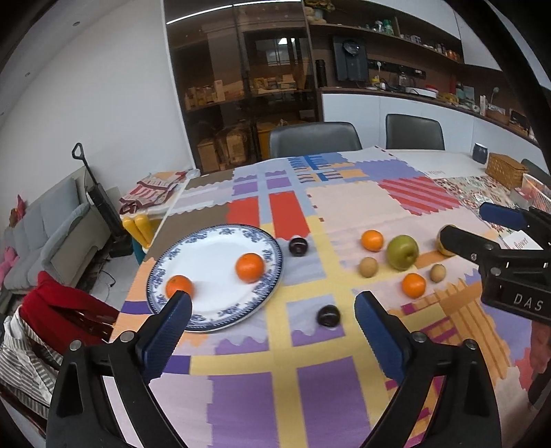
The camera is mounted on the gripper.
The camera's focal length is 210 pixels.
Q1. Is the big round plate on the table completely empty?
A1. No, it holds orange fruit.

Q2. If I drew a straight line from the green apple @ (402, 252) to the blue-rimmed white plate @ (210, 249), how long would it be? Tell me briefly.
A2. distance from the green apple @ (402, 252) to the blue-rimmed white plate @ (210, 249) is roughly 30.4 cm

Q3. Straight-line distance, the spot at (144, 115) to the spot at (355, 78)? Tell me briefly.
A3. The estimated distance from the spot at (355, 78) to the spot at (144, 115) is 165.9 cm.

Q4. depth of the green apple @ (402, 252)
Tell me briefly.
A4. In camera coordinates, the green apple @ (402, 252) has a depth of 24.4 cm.

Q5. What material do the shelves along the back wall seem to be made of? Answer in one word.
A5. Wood

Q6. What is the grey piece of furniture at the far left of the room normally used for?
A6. Sitting or lounging

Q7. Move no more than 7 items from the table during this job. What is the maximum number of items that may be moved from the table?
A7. At most 7 items may be moved.

